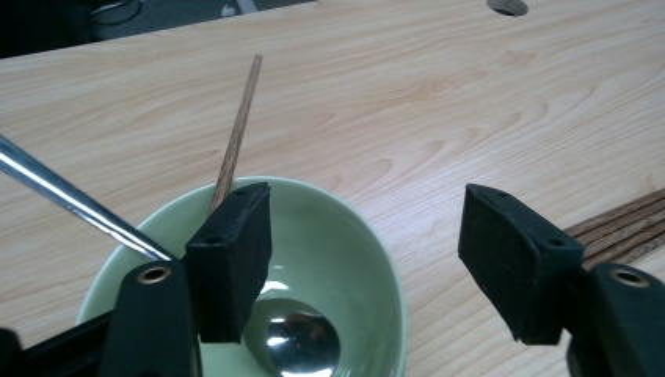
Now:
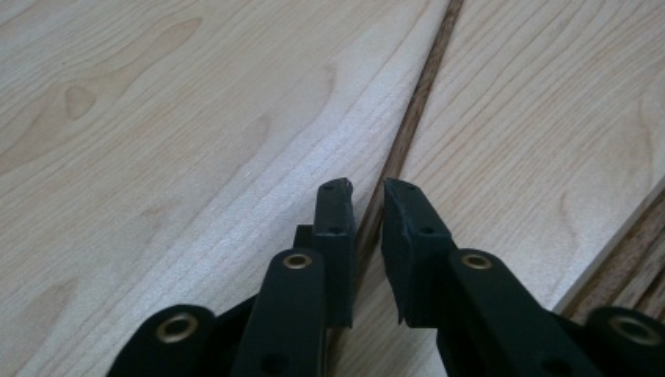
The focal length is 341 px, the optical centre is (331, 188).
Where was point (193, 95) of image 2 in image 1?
[485, 97]
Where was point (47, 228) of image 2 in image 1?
[430, 123]
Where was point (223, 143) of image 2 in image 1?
[499, 117]
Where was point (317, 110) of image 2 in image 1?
[539, 117]
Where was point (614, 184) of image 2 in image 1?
out of view
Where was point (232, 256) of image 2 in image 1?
[505, 152]
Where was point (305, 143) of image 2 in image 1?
[534, 126]
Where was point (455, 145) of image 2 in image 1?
[600, 145]
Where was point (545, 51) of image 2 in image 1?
[647, 125]
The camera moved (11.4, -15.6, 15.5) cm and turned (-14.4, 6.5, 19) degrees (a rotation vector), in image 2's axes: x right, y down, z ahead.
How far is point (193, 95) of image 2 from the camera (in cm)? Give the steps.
Match in image 1: (485, 97)
Lens distortion: small
Without the rotation = (485, 97) rotated by (14.4, -6.5, -19) degrees = (402, -41)
Parallax in x = 402 - 193 = 209 px
Pixels from centre = 402 - 331 = 71 px
Depth = (focal length * move right - pixels from centre * move ahead) / parallax = (341 * 11.4 - 71 * 15.5) / 209 = (3887.4 - 1100.5) / 209 = 2786.9 / 209 = 13.3 cm
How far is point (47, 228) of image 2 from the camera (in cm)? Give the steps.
Match in image 1: (430, 123)
Lens distortion: small
Without the rotation = (430, 123) rotated by (14.4, -6.5, -19) degrees = (354, 6)
Parallax in x = 354 - 47 = 307 px
Pixels from centre = 354 - 331 = 23 px
Depth = (focal length * move right - pixels from centre * move ahead) / parallax = (341 * 11.4 - 23 * 15.5) / 307 = (3887.4 - 356.5) / 307 = 3530.9 / 307 = 11.5 cm
